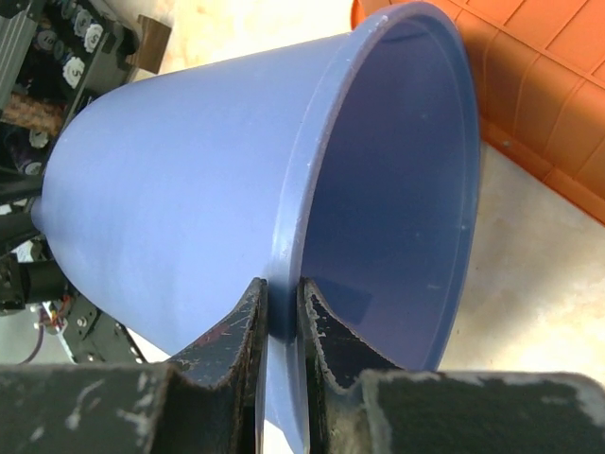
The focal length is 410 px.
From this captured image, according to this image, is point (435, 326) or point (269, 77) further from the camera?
point (435, 326)

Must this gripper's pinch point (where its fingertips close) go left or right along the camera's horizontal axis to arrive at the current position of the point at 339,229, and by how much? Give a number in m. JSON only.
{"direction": "right", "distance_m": 0.032}

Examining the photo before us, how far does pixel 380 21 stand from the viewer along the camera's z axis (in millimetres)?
155

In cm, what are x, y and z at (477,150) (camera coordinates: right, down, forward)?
(11.5, -5.0, 27.0)

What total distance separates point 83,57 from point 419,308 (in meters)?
0.513

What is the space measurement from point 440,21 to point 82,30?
1.678 feet

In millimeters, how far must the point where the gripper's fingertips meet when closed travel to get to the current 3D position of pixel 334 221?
137

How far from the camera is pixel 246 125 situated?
0.518 feet

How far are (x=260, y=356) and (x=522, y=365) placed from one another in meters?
0.300

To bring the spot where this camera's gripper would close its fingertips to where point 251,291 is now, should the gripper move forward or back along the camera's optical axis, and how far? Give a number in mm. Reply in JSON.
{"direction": "back", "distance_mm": 28}

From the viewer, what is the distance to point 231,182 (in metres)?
0.153

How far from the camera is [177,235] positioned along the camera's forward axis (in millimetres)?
170

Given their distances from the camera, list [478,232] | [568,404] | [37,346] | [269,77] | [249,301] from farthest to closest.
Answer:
[37,346]
[478,232]
[269,77]
[249,301]
[568,404]

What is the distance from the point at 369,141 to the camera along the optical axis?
10.44 inches

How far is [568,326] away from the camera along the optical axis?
0.293 meters

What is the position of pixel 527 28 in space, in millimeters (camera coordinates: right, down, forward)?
(119, -105, 217)

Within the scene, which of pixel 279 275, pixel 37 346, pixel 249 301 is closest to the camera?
pixel 249 301

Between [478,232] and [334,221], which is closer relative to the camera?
[334,221]

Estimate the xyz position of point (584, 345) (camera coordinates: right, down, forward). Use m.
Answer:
(0.200, 0.084, 0.289)

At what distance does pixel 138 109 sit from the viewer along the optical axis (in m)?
0.219

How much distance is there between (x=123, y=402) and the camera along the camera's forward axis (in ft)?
0.106

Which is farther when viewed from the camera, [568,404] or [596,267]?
[596,267]

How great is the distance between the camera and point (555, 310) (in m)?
0.298

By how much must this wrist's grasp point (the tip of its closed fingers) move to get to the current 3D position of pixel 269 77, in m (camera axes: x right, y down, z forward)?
(-0.007, -0.083, 0.018)

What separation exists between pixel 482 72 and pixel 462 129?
0.116 feet

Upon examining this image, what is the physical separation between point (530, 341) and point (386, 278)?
126mm

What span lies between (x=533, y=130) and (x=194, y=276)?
0.234 meters
